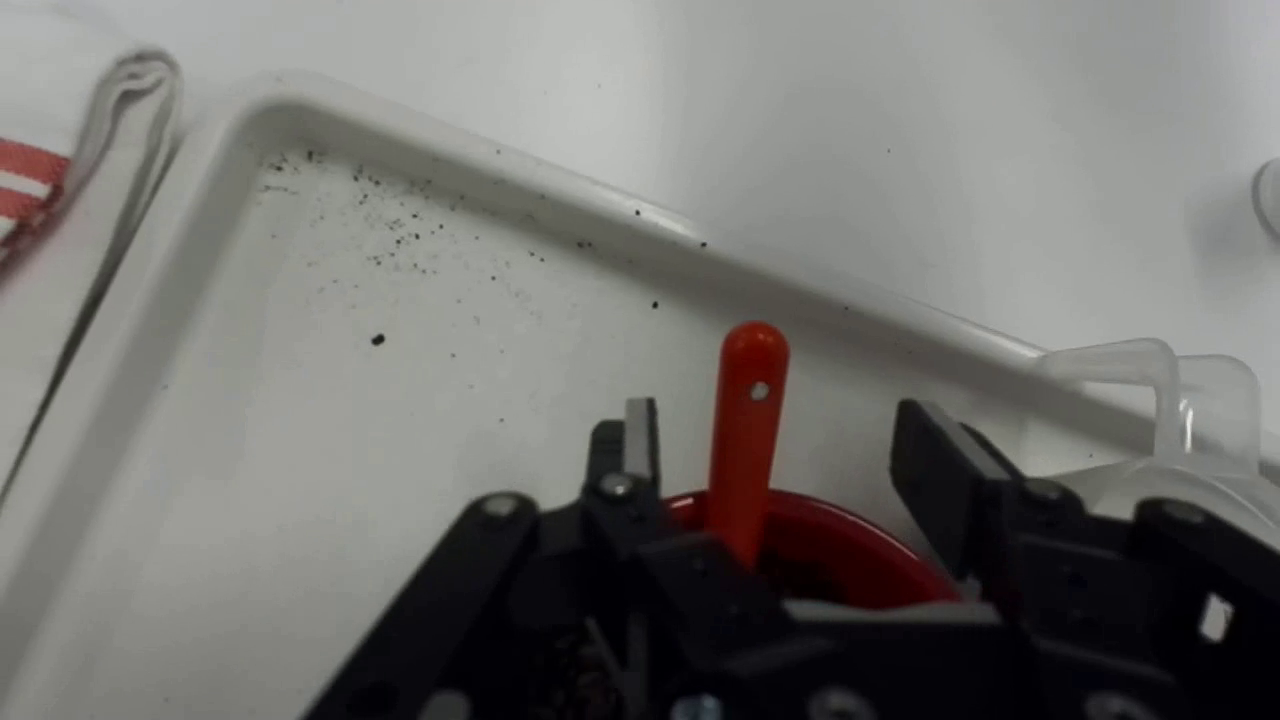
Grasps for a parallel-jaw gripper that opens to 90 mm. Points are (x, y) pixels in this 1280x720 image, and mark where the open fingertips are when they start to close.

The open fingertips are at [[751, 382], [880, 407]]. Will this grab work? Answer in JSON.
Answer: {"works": false, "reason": "finger_hits_object"}

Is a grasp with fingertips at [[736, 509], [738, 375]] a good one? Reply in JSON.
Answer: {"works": false, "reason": "too_narrow"}

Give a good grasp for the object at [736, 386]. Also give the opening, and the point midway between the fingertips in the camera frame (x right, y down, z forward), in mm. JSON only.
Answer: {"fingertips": [[659, 435], [795, 445]], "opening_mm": 39, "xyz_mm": [25, 22, 203]}

